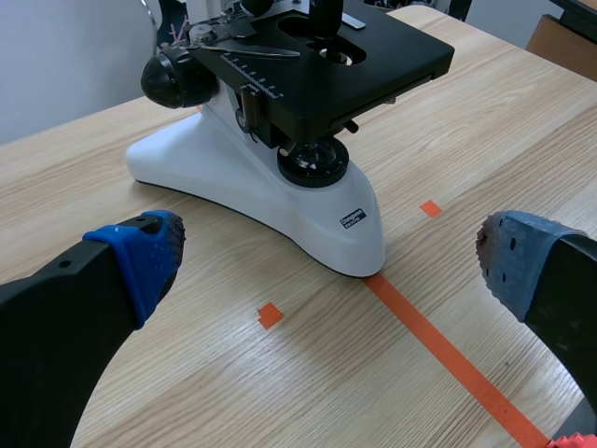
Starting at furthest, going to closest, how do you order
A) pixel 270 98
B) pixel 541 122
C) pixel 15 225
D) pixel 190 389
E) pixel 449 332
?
1. pixel 541 122
2. pixel 15 225
3. pixel 449 332
4. pixel 190 389
5. pixel 270 98

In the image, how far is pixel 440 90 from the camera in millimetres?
566

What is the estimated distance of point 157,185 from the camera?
1.376ft

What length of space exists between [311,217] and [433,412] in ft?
0.597

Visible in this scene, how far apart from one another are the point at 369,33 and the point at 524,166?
0.307 m

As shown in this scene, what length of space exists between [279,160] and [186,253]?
13.5cm

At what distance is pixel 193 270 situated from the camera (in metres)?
0.356

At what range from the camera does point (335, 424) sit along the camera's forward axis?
0.274 metres

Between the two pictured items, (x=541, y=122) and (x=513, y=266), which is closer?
(x=513, y=266)

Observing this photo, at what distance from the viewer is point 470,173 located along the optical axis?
1.471 feet

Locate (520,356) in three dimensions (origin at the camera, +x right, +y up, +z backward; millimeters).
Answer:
(185, -106, -308)

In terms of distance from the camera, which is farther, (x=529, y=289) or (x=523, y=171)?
(x=523, y=171)

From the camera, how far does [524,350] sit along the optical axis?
1.019 feet

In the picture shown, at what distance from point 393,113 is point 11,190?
0.494 m

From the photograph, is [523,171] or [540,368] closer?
[540,368]

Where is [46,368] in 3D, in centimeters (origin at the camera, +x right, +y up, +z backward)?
(-4.7, -2.5, -6.7)

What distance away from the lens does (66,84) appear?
1.247 meters

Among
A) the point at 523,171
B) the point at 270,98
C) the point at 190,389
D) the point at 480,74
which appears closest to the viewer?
the point at 270,98

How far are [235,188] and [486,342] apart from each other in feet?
0.872

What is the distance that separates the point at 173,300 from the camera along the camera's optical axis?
0.337 m

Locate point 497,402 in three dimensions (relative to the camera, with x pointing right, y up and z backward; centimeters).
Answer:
(15.4, -13.5, -28.5)

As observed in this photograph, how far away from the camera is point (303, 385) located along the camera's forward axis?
291mm

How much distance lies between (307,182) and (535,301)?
24.2 cm
